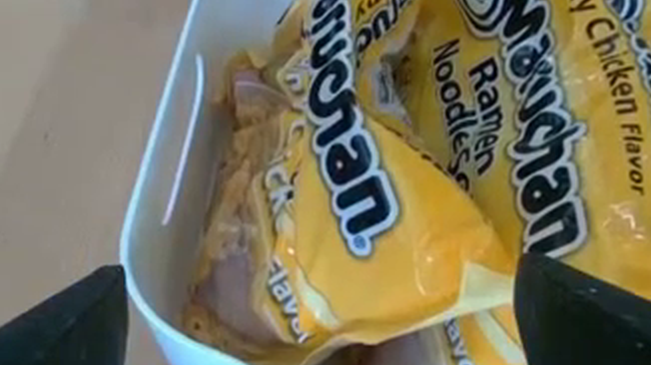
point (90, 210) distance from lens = 22.9 cm
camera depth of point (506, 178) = 14.4 cm
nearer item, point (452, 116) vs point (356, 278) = point (356, 278)
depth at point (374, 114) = 14.1 cm
